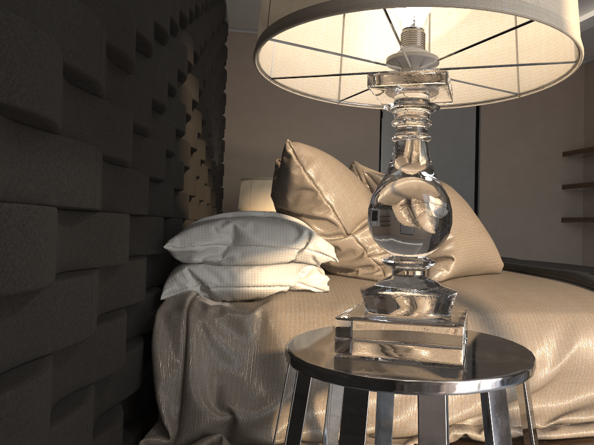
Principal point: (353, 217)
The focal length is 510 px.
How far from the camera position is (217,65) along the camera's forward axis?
11.4ft

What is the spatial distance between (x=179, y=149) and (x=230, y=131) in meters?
2.73

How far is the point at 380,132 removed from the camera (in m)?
4.79

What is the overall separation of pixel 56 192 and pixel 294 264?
781 mm

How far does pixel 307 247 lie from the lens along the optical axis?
4.61 ft

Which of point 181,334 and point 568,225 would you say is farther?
point 568,225

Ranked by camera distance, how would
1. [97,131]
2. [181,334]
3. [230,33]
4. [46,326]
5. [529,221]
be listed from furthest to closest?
[529,221] > [230,33] > [181,334] > [97,131] > [46,326]

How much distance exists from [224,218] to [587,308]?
1.06 m

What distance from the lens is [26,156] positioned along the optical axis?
2.07 feet

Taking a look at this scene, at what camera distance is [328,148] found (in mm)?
4655

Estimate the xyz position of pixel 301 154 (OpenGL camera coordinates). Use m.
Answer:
(-0.16, 0.19, -1.56)

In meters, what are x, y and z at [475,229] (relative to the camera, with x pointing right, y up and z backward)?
(0.43, -0.04, -1.78)

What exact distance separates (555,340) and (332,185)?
0.78 m

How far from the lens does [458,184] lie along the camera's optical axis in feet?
16.2

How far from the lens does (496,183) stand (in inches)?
195

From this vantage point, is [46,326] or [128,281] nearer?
[46,326]

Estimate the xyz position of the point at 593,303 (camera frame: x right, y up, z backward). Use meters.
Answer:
(0.71, -0.25, -1.51)

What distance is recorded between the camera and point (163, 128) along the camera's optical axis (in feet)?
4.87

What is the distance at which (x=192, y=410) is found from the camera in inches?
43.5

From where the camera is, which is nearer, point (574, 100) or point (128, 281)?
point (128, 281)

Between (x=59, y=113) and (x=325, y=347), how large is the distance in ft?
1.54

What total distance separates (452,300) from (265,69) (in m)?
0.45

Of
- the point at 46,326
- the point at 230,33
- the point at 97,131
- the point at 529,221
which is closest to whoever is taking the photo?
the point at 46,326
